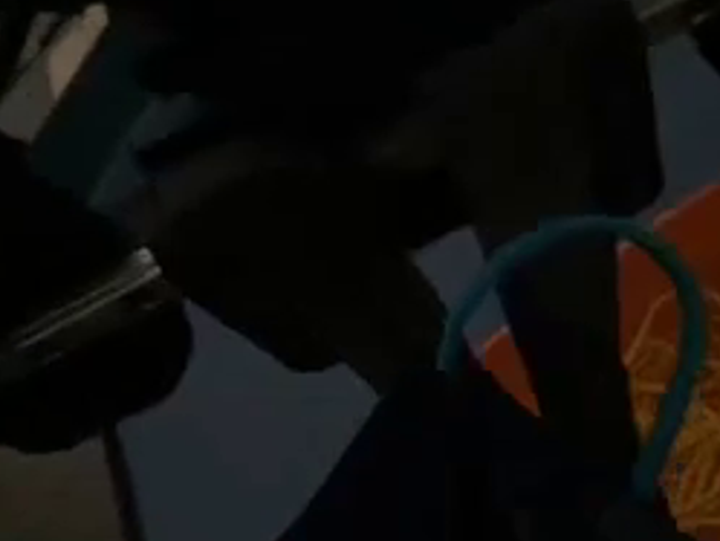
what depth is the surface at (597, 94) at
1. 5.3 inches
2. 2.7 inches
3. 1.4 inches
1. 5.3 inches

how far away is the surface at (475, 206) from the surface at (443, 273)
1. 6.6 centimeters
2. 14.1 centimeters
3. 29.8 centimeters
3. 29.8 centimeters

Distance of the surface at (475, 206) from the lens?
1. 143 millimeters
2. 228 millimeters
1. 143 millimeters

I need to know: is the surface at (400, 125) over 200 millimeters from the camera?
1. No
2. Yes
1. No

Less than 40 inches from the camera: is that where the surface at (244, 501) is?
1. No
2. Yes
2. Yes

